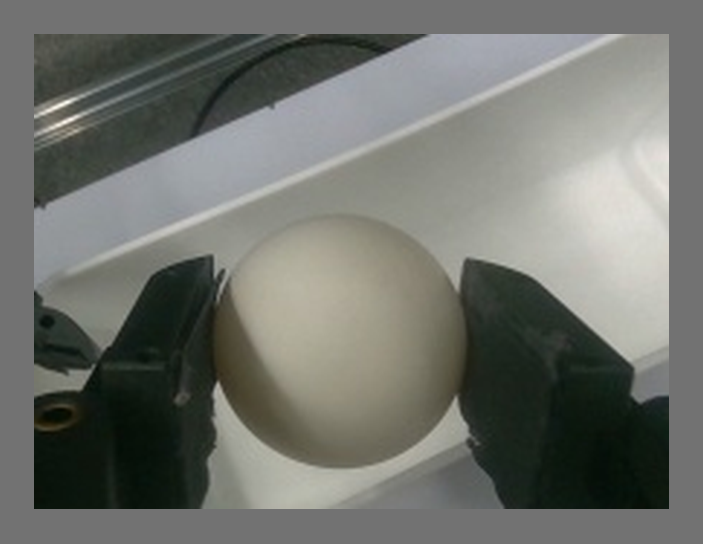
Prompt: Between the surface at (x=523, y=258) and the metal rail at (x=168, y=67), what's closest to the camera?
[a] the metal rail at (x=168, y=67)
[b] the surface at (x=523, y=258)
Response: [b]

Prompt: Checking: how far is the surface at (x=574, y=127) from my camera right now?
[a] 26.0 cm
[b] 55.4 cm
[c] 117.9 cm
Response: [a]

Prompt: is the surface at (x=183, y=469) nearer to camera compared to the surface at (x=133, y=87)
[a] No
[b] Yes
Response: [b]

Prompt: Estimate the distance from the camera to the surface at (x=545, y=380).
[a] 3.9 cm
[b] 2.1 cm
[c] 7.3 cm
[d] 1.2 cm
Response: [c]

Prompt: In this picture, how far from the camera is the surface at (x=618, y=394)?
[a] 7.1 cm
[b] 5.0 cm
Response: [a]

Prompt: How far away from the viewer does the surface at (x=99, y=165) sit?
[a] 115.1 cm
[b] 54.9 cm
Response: [a]

